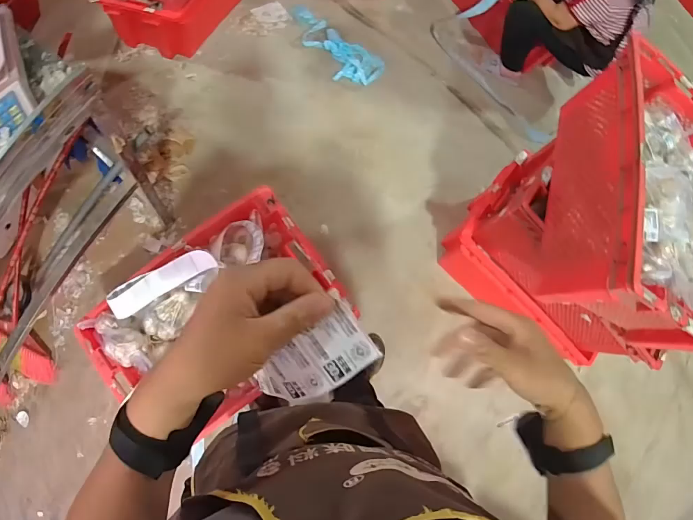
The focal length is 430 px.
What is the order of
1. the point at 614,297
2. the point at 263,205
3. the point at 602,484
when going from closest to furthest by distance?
the point at 602,484, the point at 614,297, the point at 263,205

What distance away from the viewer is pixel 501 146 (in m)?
1.70

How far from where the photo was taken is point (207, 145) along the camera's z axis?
1416 millimetres

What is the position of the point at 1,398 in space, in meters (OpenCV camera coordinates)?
(-1.230, 0.429, 1.085)

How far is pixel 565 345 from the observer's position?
4.034 feet

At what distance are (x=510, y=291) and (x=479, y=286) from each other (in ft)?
0.34

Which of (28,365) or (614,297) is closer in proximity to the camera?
(614,297)

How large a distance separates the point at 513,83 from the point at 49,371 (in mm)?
2226

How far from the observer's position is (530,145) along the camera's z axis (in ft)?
5.82

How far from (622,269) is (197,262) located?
0.91 meters

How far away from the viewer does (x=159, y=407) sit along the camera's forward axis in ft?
0.81

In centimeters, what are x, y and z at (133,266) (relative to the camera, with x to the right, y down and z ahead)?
(-70.3, 0.1, 129.4)

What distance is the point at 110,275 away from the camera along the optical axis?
49.52 inches

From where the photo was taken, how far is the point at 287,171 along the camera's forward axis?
151.5 cm

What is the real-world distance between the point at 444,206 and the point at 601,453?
53.25 inches

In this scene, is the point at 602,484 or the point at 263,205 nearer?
the point at 602,484

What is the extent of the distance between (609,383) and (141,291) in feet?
6.28

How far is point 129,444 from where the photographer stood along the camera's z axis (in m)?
0.25

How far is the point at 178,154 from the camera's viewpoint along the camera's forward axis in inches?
54.08

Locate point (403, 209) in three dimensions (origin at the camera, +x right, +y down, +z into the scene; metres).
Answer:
(0.205, -0.188, 1.552)

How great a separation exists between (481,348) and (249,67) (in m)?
1.47

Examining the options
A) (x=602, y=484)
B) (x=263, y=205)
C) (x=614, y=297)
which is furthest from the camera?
(x=263, y=205)

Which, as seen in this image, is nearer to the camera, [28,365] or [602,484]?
[602,484]
